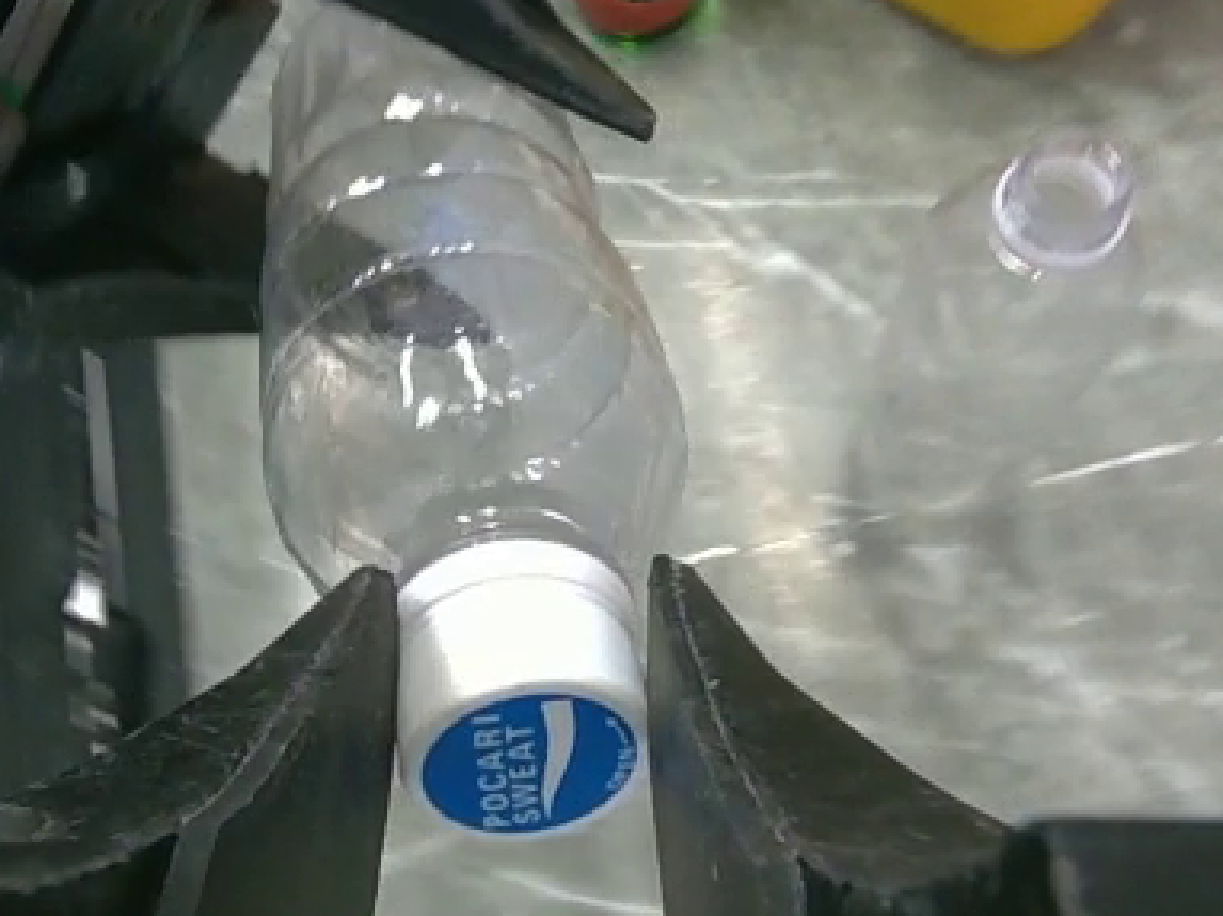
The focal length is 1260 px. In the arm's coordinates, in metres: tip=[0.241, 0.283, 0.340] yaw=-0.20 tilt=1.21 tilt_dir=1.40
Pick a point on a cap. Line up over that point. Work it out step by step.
Cap: pixel (523, 699)
Going straight down, the gripper lands at: (519, 594)
Gap right in the image: about 0.002 m
Gap up in the image: about -0.014 m
Image right, in the arm's axes = (cos(yaw), sin(yaw)) = (cos(-0.20), sin(-0.20)) = (0.980, -0.199)
Image up, in the arm's axes = (-sin(yaw), cos(yaw)) = (0.199, 0.980)
Move = gap right * image right + gap up * image up = 0.002 * (0.980, -0.199) + (-0.014) * (0.199, 0.980) = (-0.001, -0.014) m
Goal = tip + move = (0.241, 0.283) + (-0.001, -0.014) = (0.240, 0.269) m
Length of the move = sqrt((-0.001)^2 + (-0.014)^2) = 0.014 m
Already lined up (within 0.02 m)? 0.014 < 0.02, so yes
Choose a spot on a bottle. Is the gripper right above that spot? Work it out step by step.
Bottle: pixel (472, 411)
Going straight down, the gripper lands at: (519, 594)
Gap right in the image: about -0.007 m
Gap up in the image: about 0.025 m
Image right, in the arm's axes = (cos(yaw), sin(yaw)) = (cos(-0.20), sin(-0.20)) = (0.980, -0.199)
Image up, in the arm's axes = (-sin(yaw), cos(yaw)) = (0.199, 0.980)
Move = gap right * image right + gap up * image up = -0.007 * (0.980, -0.199) + 0.025 * (0.199, 0.980) = (-0.002, 0.026) m
Goal = tip + move = (0.241, 0.283) + (-0.002, 0.026) = (0.239, 0.309) m
Length of the move = sqrt((-0.002)^2 + 0.026^2) = 0.026 m
Lined up (within 0.02 m)? 0.026 >= 0.02, so no
